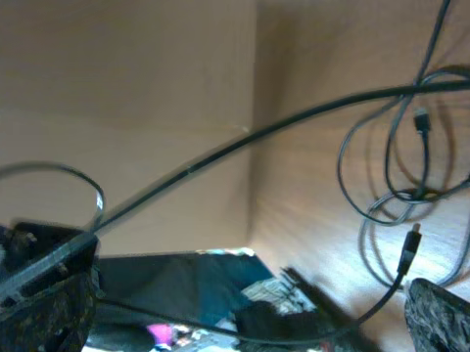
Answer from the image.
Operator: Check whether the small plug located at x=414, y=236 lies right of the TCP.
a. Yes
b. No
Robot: a
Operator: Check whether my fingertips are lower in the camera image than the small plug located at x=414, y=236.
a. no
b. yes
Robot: b
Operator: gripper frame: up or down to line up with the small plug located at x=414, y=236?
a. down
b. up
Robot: a
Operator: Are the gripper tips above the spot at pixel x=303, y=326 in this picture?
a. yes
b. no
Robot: a
